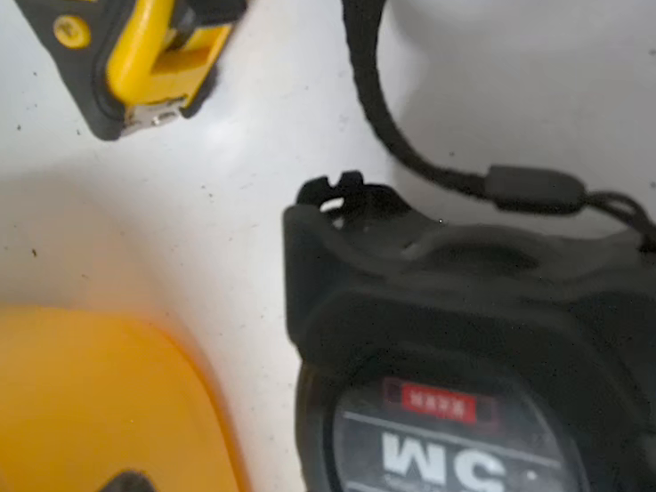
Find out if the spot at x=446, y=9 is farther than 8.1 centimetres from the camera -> yes
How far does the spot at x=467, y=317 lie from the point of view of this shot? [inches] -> 4 inches
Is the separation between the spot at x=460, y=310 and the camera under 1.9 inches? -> no
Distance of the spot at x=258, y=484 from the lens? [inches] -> 8 inches
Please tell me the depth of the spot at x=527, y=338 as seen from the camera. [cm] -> 8 centimetres
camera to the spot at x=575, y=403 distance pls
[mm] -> 84 millimetres
